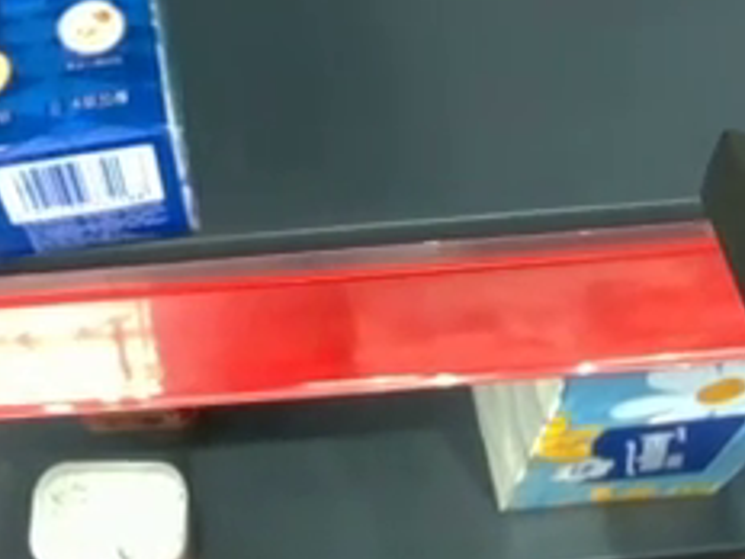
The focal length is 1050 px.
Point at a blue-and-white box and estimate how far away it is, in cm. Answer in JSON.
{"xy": [640, 438], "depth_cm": 56.8}
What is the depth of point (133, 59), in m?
0.249
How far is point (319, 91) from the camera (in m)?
0.306
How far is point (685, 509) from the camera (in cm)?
65.3
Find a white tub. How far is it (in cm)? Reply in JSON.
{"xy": [110, 531], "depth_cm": 58.3}
